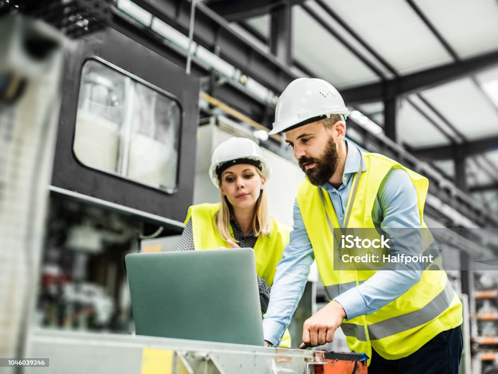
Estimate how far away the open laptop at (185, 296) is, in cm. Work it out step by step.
Opposite edges: (129, 294), (258, 295)
Physical size ≈ 30.3 cm
Size in pixels = √((258 − 129)² + (295 − 294)²) = 129 px
Focal length ≈ 510 px
Depth = focal length × physical size / size in pixels = 510 × 30.3 / 129 = 119.8 cm
